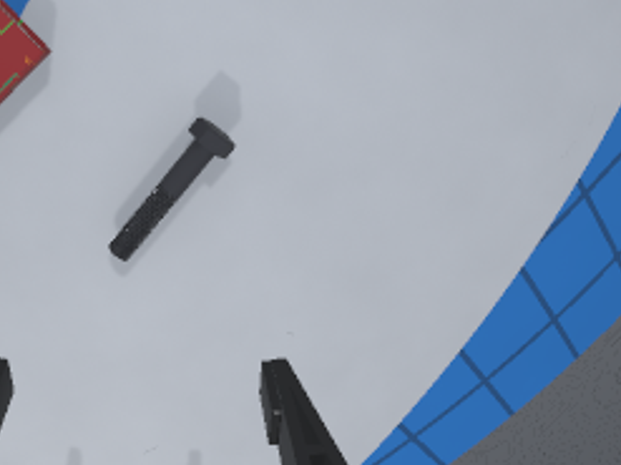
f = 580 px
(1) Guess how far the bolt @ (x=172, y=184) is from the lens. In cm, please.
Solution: roughly 20.6 cm
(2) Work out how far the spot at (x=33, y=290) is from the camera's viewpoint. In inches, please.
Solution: roughly 8.8 in
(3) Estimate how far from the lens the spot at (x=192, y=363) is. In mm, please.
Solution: roughly 250 mm
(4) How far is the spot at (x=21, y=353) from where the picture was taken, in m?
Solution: roughly 0.233 m
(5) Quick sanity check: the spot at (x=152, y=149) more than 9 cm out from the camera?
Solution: yes
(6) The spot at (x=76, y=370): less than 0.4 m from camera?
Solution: yes
